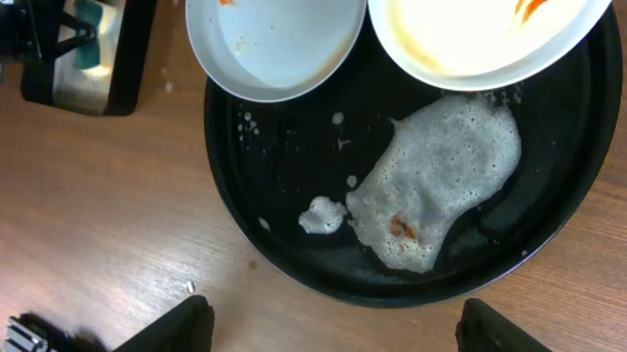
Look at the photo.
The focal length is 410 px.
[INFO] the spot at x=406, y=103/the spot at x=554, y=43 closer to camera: the spot at x=554, y=43
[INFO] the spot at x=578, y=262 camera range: 28.6 centimetres
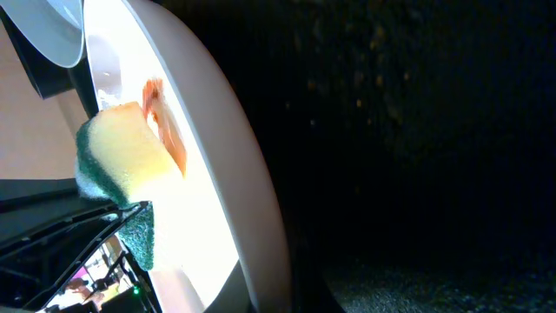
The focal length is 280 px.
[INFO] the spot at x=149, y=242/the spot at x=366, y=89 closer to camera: the spot at x=366, y=89
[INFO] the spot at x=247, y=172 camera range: 6.8 centimetres
